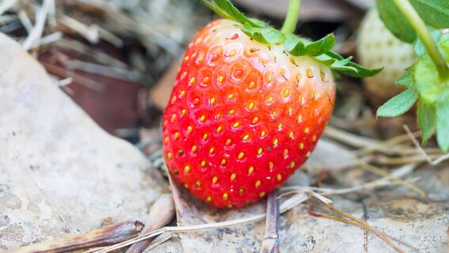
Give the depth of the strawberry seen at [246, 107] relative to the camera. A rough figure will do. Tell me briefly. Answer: The strawberry seen at [246, 107] appears at a camera distance of 15 centimetres.
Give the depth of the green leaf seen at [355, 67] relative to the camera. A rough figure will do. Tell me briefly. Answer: The green leaf seen at [355, 67] appears at a camera distance of 16 centimetres.
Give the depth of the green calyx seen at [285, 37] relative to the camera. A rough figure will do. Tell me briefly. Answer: The green calyx seen at [285, 37] appears at a camera distance of 16 centimetres.
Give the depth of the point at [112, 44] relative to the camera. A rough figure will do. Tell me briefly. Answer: The point at [112, 44] appears at a camera distance of 21 centimetres.
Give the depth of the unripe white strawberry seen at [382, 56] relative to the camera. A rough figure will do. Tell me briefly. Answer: The unripe white strawberry seen at [382, 56] appears at a camera distance of 21 centimetres.
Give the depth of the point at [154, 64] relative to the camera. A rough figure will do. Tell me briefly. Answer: The point at [154, 64] appears at a camera distance of 22 centimetres.
